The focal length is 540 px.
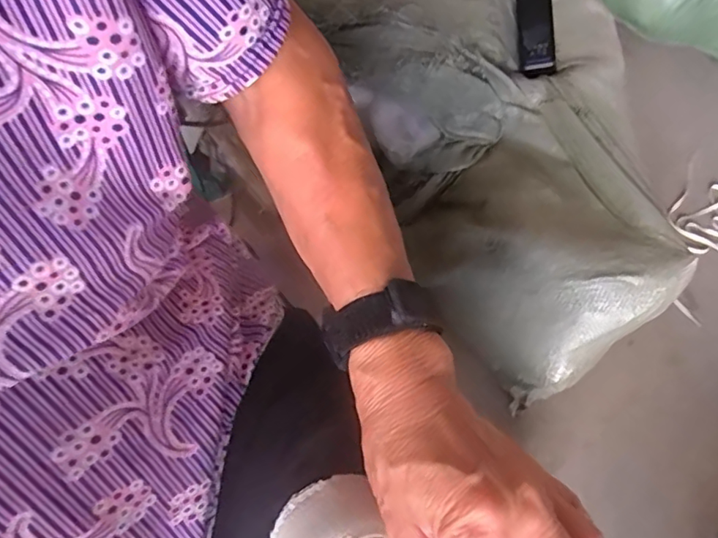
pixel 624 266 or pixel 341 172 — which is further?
pixel 624 266

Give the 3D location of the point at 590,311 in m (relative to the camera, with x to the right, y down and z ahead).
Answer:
(0.273, 0.050, 0.606)

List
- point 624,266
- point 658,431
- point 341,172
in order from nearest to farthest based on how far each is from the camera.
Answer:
point 341,172 < point 624,266 < point 658,431

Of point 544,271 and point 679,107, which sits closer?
point 544,271

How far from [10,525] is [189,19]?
206mm

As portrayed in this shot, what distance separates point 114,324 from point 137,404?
3.8 centimetres

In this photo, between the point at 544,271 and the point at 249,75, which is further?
the point at 544,271

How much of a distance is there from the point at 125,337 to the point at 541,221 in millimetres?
551

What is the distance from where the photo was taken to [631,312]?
23.45 inches

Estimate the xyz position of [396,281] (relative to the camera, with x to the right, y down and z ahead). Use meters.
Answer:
(0.019, 0.006, 0.257)

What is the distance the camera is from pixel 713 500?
2.167 ft

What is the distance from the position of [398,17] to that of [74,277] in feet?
2.02

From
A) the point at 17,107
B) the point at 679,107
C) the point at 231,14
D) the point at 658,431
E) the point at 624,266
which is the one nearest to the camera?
the point at 17,107

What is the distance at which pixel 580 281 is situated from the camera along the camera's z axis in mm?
604

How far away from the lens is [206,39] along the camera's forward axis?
246mm

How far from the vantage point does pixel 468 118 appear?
0.78 metres

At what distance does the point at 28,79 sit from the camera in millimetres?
216

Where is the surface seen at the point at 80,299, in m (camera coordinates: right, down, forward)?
(-0.109, 0.013, 0.237)

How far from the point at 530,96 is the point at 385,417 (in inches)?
26.43

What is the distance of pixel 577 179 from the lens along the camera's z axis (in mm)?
726

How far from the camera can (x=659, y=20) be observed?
1.05 metres

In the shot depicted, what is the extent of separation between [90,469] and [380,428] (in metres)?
0.12

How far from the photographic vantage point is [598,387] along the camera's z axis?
818 millimetres
